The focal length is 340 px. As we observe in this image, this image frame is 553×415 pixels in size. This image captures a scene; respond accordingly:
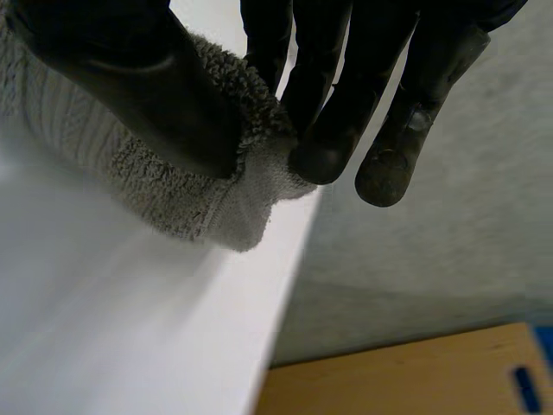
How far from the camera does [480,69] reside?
51.9 cm

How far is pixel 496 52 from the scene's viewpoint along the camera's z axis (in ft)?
1.65

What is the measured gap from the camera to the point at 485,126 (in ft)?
1.82

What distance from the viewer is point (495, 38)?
0.50 meters

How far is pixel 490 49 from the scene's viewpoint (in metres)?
0.50

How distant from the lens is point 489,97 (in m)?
0.53

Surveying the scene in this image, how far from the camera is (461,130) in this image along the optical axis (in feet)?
1.87

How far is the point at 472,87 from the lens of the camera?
0.53 metres
